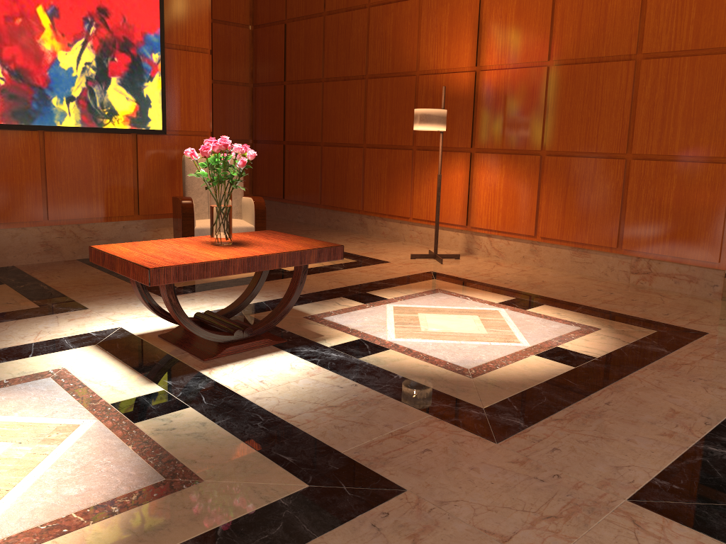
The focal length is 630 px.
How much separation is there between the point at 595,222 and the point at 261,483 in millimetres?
4263

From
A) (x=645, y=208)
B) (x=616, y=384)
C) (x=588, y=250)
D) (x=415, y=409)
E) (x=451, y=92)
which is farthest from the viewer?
(x=451, y=92)

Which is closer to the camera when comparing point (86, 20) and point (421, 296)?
point (421, 296)

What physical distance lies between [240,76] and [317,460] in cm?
756

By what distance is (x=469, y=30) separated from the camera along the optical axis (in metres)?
6.26

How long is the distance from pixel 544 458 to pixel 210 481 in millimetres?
1189

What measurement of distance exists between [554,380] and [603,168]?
289 centimetres

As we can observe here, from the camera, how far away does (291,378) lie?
2.99 meters

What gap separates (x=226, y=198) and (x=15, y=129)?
2.71 metres

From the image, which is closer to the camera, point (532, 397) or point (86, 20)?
point (532, 397)

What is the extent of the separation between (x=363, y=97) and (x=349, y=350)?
465 cm

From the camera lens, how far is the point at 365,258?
20.1 ft

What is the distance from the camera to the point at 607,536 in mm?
1849

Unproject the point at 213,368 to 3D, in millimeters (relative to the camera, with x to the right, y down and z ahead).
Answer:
(-737, 599, 3086)

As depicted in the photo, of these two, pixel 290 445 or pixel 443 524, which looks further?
pixel 290 445

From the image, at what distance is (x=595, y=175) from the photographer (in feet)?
17.9

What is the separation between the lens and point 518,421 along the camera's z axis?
8.55 feet

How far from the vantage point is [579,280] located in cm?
540

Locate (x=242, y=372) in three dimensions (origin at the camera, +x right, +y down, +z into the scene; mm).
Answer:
(-587, 609, 3051)

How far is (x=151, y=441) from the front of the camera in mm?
2333

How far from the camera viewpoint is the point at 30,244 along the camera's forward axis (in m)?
5.34

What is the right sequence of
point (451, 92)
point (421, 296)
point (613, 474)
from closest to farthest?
point (613, 474)
point (421, 296)
point (451, 92)

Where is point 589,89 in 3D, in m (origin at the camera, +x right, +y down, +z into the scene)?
(1.95, -1.36, 5.41)
